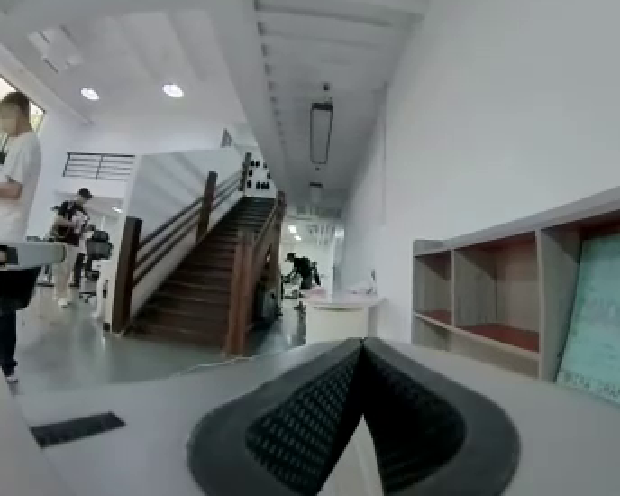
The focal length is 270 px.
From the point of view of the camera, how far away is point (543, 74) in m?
0.414

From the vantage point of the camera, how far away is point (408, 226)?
1472 millimetres

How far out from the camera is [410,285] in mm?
1391

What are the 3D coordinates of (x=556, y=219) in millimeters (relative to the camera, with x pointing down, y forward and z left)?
(-31, 319, -380)

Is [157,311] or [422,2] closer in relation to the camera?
[422,2]

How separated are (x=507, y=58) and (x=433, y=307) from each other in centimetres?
88.1

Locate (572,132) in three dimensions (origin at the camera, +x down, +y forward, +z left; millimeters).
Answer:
(-219, 362, -528)

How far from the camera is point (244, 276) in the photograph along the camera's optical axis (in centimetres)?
301.1

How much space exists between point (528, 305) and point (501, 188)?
32.8 centimetres

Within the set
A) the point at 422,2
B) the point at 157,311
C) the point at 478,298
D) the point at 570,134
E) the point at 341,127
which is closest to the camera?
the point at 570,134

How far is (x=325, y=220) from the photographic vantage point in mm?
6209

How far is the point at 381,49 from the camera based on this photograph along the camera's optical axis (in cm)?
175.3

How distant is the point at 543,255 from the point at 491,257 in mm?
328

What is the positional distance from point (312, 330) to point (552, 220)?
1.383m

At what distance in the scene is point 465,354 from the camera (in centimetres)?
78.4

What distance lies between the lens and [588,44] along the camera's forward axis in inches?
10.49

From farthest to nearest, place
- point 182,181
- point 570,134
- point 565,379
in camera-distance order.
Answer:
point 182,181, point 570,134, point 565,379

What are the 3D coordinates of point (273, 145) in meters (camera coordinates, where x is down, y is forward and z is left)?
(-1.300, 3.362, 0.503)

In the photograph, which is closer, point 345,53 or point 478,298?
point 478,298

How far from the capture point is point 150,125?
548.7cm

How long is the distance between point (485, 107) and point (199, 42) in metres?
3.915

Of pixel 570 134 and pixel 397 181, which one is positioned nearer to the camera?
pixel 570 134

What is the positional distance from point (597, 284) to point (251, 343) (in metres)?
3.534
